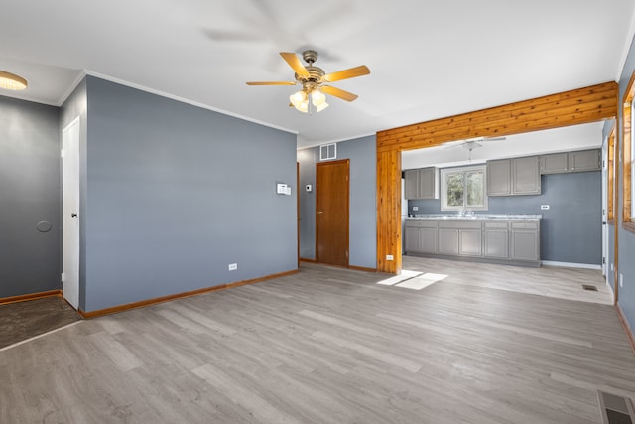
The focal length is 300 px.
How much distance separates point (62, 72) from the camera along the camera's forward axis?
3.17 meters

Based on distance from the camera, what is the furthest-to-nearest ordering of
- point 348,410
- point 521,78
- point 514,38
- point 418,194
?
point 418,194 → point 521,78 → point 514,38 → point 348,410

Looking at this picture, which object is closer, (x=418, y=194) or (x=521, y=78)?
(x=521, y=78)

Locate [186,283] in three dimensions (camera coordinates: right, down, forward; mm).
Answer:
(-1739, 945, 3922)

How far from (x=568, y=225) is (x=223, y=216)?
686 cm

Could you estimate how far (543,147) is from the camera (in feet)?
19.6

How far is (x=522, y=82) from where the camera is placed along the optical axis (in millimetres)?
3416

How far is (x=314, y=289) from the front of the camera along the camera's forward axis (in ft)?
14.1

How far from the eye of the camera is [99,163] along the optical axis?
3197 millimetres

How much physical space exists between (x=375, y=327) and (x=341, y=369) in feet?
2.85

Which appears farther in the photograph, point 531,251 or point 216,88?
point 531,251

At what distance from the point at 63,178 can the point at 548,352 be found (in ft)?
18.3

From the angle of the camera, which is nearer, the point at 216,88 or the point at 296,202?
the point at 216,88

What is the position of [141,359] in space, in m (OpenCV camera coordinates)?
(-1.33, 1.12, 2.24)

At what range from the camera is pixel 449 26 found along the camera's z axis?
94.5 inches

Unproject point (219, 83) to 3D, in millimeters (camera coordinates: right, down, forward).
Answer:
(-1136, -1488, 3447)

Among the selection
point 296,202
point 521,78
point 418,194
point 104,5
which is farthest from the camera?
point 418,194

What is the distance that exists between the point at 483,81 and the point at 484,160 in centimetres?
412

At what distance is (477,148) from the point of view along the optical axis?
654 cm

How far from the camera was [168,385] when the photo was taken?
1906mm

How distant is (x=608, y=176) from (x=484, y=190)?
2844 mm

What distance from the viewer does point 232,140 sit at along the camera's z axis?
4.51 metres

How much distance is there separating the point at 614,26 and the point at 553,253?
5262 millimetres
